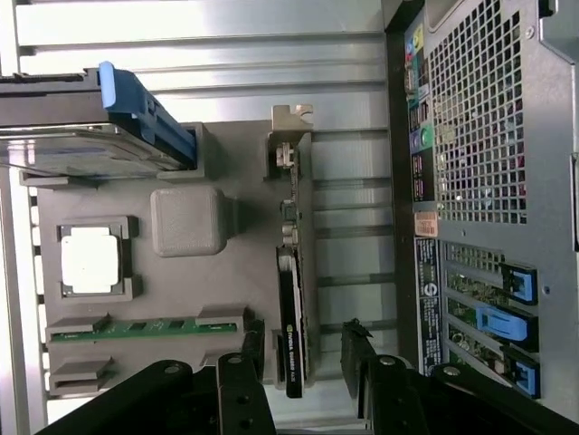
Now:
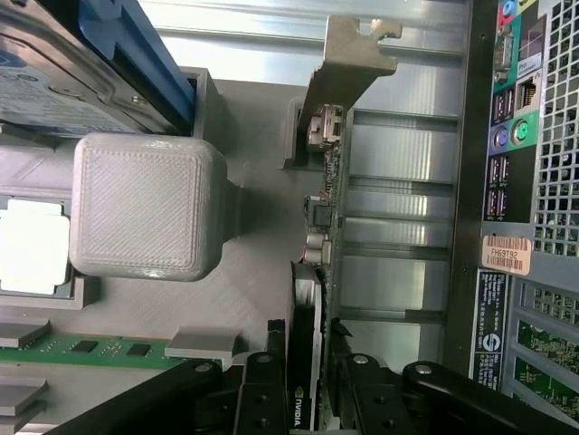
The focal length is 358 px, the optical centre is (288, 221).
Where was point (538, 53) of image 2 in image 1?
[427, 84]
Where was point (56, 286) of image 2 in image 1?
[112, 286]
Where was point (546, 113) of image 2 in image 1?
[437, 124]
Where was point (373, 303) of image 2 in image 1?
[343, 272]
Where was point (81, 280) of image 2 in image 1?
[129, 280]
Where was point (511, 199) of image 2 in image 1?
[425, 185]
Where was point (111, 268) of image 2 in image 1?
[175, 252]
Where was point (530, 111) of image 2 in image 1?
[427, 123]
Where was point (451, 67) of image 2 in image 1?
[379, 90]
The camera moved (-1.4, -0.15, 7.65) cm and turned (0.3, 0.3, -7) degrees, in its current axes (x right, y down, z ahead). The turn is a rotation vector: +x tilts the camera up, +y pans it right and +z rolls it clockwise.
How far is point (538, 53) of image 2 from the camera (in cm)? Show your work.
Match in image 1: (427, 84)
Lens distortion: small
With the camera's turn undone = (427, 84) rotated by (-0.3, -0.3, 7) degrees = (440, 104)
Disparity in x = 440 - 538 = -98 px
Pixels from centre = 440 - 288 = 152 px
Depth = (focal length * move right - pixels from centre * move ahead) / disparity = (358 * (-1.4) - 152 * 7.65) / (-98) = (-501.2 - 1162.8) / (-98) = -1664 / (-98) = 17.0 cm
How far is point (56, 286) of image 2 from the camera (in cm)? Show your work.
Match in image 1: (112, 286)
Lens distortion: small
With the camera's turn undone = (112, 286) rotated by (-0.3, -0.3, 7) degrees = (103, 266)
Disparity in x = 103 - 56 = 47 px
Pixels from centre = 103 - 288 = -185 px
Depth = (focal length * move right - pixels from centre * move ahead) / disparity = (358 * (-1.4) - (-185) * 7.65) / 47 = (-501.2 - (-1415.25)) / 47 = 914.05 / 47 = 19.4 cm
